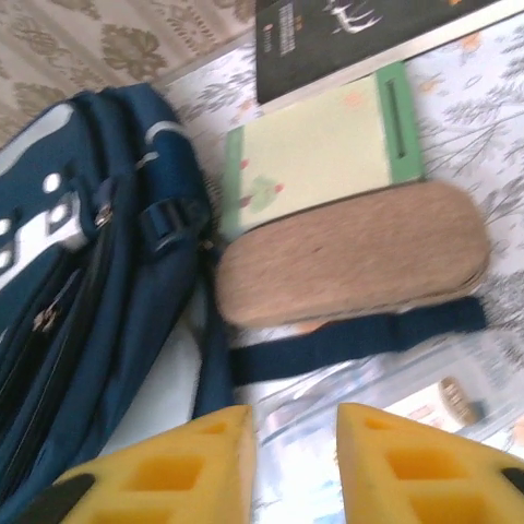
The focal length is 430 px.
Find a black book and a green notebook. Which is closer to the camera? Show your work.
Black book: at (314, 44), depth ~ 33.0 cm
Green notebook: at (344, 142), depth ~ 28.2 cm
Compare the depths: 28.2 < 33.0
Closer to the camera: green notebook
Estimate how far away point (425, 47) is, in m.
0.300
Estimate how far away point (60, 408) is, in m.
0.222
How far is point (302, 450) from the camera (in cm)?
23.8
